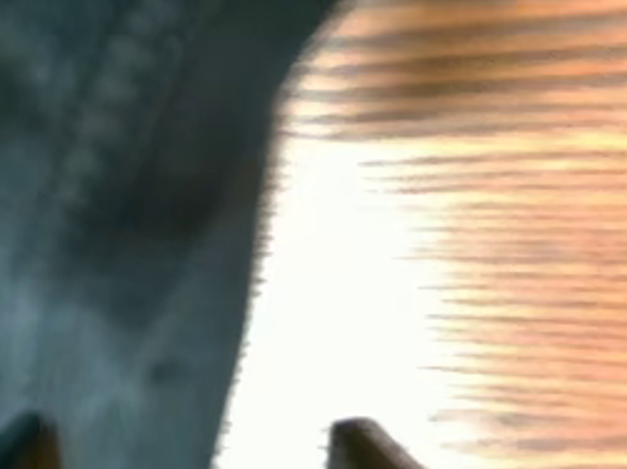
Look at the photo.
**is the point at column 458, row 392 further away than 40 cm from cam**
No.

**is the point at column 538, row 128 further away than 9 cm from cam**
Yes.

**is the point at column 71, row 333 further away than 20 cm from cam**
No.

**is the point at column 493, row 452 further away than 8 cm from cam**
Yes.

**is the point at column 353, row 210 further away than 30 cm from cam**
No.

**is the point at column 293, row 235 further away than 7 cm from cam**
Yes.

